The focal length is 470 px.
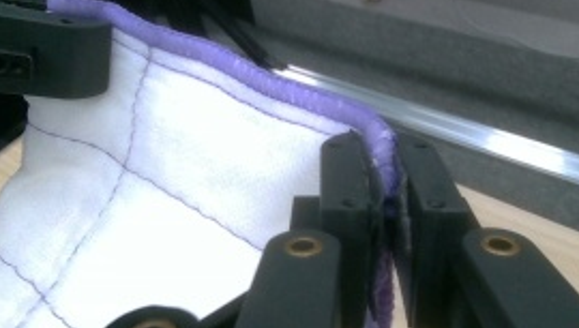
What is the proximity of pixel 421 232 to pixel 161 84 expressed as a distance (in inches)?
3.68

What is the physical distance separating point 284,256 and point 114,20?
0.334 ft

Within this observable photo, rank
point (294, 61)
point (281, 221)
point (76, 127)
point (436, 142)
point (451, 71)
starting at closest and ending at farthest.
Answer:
point (281, 221) → point (76, 127) → point (436, 142) → point (451, 71) → point (294, 61)

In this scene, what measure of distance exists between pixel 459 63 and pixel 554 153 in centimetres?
42.0

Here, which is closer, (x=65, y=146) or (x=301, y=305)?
(x=301, y=305)

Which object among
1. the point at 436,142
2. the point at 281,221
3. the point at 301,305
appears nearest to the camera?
the point at 301,305

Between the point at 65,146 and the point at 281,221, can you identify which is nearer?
the point at 281,221

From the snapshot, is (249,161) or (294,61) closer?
(249,161)

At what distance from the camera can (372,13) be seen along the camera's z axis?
1607 mm

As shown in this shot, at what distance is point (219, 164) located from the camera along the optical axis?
14.2cm

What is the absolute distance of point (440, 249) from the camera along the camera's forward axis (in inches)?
2.97

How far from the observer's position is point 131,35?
0.13 metres

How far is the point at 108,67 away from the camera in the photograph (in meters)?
0.13

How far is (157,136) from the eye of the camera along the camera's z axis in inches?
5.84

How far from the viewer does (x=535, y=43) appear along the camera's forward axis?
137.7 centimetres

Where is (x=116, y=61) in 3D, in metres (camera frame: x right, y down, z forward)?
(-0.050, -0.030, 0.139)

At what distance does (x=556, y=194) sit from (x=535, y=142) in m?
0.15

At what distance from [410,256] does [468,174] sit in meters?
1.13

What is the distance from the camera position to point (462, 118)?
1.22 metres

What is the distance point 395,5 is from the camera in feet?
5.32

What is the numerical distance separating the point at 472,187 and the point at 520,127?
0.25 meters

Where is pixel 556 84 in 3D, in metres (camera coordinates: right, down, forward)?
(0.763, -0.226, 1.256)

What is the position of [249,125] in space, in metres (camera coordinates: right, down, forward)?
(-0.011, -0.011, 0.132)
